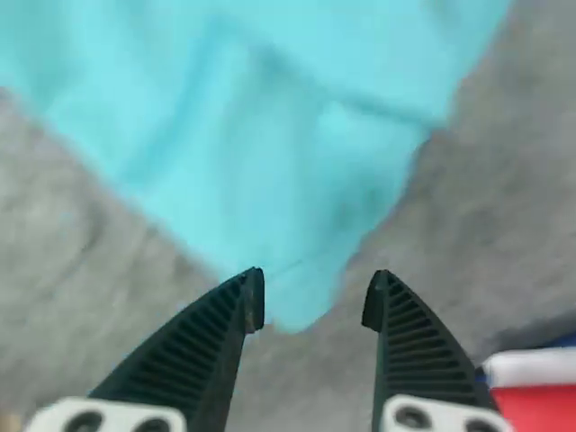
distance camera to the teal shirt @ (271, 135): 18.2 cm
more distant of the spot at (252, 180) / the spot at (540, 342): the spot at (540, 342)
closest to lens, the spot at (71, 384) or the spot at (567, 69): the spot at (567, 69)
